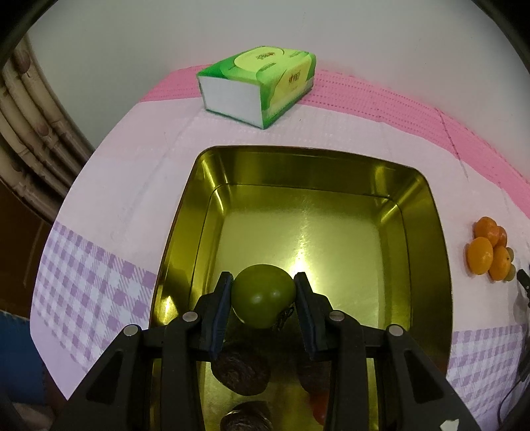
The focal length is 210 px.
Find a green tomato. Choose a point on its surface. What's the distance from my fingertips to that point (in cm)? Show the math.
Where the fingertips would meet: at (263, 279), depth: about 13.1 cm
Green tomato: at (264, 290), depth: about 10.4 cm
Ahead = object depth - fingertip depth = 10.4 - 13.1 = -2.7 cm
Right of the fingertips: about 0.0 cm
Down from the fingertips: about -0.1 cm
Straight-line distance = sqrt(ahead^2 + right^2 + down^2) = sqrt((-2.7)^2 + 0.0^2 + (-0.1)^2) = 2.7 cm
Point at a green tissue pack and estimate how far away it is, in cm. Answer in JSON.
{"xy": [251, 87], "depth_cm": 16.8}
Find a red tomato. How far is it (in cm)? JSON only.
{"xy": [317, 398], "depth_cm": 9.5}
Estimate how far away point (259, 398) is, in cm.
10.3
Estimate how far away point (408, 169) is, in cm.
12.1
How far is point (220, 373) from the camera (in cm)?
9.6
